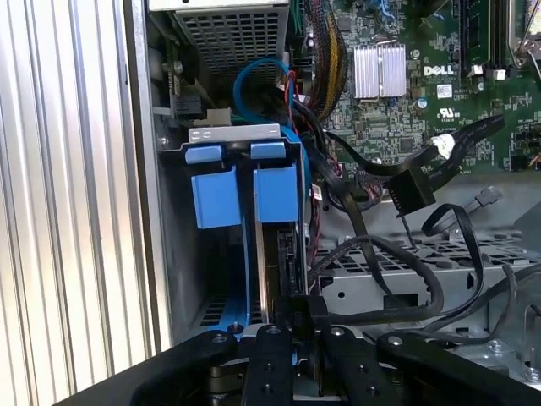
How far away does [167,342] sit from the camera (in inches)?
6.21

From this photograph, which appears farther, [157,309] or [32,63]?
[32,63]

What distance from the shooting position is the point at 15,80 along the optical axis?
0.306 m

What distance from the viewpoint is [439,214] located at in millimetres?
269

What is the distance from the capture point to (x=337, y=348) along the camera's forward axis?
0.339 ft

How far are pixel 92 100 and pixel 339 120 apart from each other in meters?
0.228

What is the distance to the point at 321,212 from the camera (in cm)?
31.1

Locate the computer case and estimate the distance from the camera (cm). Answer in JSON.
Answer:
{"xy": [165, 255], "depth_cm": 15.6}

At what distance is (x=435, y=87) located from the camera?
0.954ft

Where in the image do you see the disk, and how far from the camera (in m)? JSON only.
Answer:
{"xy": [275, 194], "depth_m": 0.162}

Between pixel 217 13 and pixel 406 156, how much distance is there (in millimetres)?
210

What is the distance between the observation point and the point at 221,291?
0.265 metres

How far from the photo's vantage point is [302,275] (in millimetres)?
175

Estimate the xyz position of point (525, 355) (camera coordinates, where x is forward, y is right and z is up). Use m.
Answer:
(0.194, 0.149, -0.087)

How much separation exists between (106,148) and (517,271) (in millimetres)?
339

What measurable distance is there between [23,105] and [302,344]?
337 millimetres

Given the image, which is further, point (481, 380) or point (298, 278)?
point (298, 278)

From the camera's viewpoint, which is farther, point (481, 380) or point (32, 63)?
point (32, 63)

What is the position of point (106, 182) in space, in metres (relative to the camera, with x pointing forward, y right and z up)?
(0.315, -0.157, 0.023)
